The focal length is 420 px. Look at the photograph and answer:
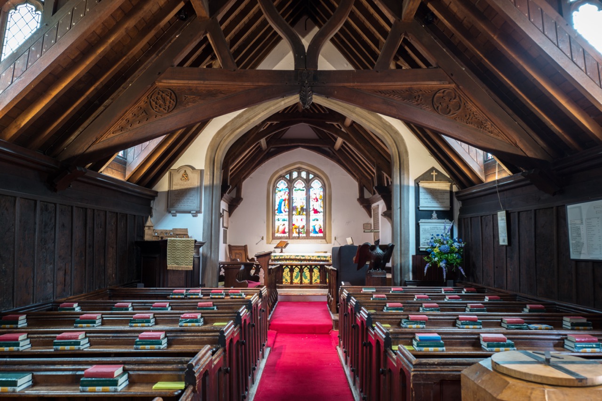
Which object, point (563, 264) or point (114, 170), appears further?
point (114, 170)

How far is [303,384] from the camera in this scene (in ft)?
14.4

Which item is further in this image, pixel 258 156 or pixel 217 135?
pixel 258 156

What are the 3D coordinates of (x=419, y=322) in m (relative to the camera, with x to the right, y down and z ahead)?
(0.92, 0.95, 3.31)

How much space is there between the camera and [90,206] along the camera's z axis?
205 inches

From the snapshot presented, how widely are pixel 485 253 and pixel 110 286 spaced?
5.25m

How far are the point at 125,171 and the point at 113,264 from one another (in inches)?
55.8

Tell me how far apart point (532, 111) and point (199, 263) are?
17.1 ft

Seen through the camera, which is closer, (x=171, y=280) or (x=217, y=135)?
(x=171, y=280)

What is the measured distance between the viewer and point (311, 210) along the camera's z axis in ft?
43.7

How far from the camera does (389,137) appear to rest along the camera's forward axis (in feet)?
24.2

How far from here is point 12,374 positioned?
1975mm

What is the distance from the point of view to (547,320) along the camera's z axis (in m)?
3.60

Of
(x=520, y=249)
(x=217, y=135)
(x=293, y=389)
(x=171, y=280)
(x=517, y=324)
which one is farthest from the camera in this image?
(x=217, y=135)

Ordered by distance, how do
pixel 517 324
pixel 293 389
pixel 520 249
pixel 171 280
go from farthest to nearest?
pixel 171 280, pixel 520 249, pixel 293 389, pixel 517 324

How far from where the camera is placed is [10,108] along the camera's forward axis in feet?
11.3

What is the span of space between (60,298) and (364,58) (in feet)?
17.6

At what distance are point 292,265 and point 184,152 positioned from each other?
4.24m

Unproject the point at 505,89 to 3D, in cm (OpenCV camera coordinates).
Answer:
(212, -115, 439)

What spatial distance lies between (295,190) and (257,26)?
742cm

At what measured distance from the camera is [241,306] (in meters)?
4.08

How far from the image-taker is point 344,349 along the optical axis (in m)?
5.20

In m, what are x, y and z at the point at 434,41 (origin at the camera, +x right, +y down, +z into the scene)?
(1.45, -1.73, 4.61)
